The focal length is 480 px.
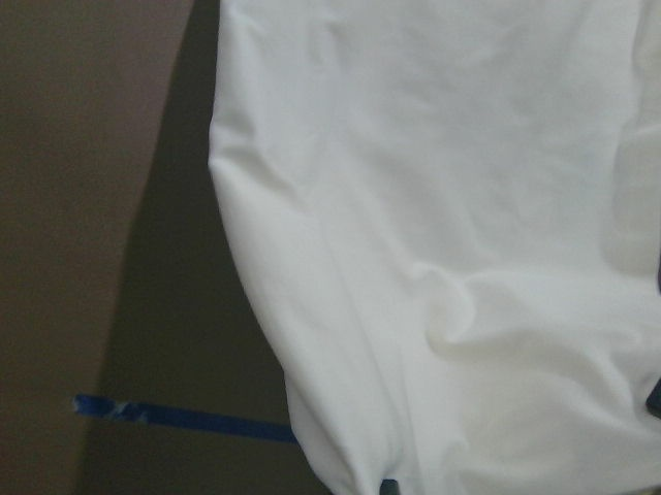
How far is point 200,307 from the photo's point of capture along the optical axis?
10.07 inches

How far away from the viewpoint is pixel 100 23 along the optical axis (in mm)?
230

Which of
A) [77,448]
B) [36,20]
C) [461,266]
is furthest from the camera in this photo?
[461,266]

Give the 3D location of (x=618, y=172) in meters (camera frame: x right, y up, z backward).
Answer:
(0.198, 0.054, -0.330)

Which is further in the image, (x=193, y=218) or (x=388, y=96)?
(x=388, y=96)

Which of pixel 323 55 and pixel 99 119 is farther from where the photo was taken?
pixel 323 55

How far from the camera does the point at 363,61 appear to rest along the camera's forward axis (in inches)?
10.44

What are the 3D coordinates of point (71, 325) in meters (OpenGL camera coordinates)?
(-0.129, -0.037, -0.238)

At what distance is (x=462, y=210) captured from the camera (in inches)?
11.34

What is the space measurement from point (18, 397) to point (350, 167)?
0.666 feet

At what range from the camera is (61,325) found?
0.776ft

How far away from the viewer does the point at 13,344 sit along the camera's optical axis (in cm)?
23.1

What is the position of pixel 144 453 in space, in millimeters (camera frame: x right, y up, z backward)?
(-99, -107, -253)

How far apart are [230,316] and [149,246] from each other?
5.6 centimetres

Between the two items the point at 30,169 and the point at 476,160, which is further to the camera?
the point at 476,160

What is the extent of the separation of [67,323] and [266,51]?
0.17 m

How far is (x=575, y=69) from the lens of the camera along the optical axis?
1.044 ft

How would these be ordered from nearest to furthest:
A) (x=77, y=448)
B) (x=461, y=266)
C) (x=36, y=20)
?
(x=36, y=20) → (x=77, y=448) → (x=461, y=266)

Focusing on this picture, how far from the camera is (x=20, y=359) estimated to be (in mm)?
232

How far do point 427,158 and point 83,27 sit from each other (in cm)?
18.9

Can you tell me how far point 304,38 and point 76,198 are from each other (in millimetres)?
141

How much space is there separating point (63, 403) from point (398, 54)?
0.26 m

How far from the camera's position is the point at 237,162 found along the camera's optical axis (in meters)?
0.22
